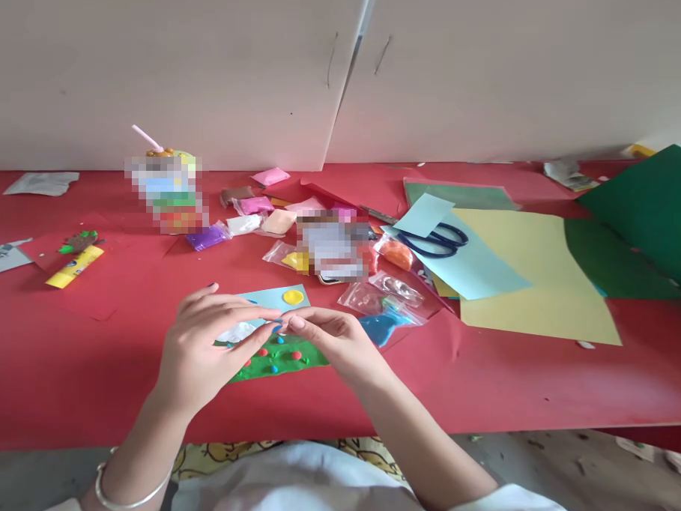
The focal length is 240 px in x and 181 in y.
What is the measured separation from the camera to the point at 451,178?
61.7 centimetres

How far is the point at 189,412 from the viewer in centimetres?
16.0

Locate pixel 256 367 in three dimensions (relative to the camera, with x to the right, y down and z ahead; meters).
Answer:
(-0.107, 0.190, 0.291)

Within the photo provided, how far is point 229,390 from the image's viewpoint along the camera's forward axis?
0.27 meters

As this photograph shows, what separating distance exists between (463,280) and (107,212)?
0.66m

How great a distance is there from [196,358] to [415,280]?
1.168 feet

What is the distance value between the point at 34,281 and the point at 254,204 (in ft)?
1.32

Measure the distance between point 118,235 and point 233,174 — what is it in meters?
0.28

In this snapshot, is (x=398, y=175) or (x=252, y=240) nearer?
(x=252, y=240)

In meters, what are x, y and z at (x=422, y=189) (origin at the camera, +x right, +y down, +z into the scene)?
(0.159, -0.181, 0.566)

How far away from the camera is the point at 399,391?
0.768 feet

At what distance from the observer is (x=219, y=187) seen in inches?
18.40

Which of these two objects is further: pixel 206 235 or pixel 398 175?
pixel 398 175

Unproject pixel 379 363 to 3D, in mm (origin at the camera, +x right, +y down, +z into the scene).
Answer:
(32, 131, 236)

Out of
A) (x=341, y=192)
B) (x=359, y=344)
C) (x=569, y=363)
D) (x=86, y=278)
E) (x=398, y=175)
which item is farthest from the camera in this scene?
(x=398, y=175)

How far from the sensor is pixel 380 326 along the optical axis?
1.141 feet

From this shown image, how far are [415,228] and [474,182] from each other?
0.25m

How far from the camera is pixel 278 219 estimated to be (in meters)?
0.43

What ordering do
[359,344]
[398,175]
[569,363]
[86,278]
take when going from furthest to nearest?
[398,175] → [569,363] → [86,278] → [359,344]

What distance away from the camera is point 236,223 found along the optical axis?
0.41 m

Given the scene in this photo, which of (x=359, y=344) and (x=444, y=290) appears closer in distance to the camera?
(x=359, y=344)

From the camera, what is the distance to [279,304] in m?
0.35

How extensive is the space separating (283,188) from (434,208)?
0.30 m
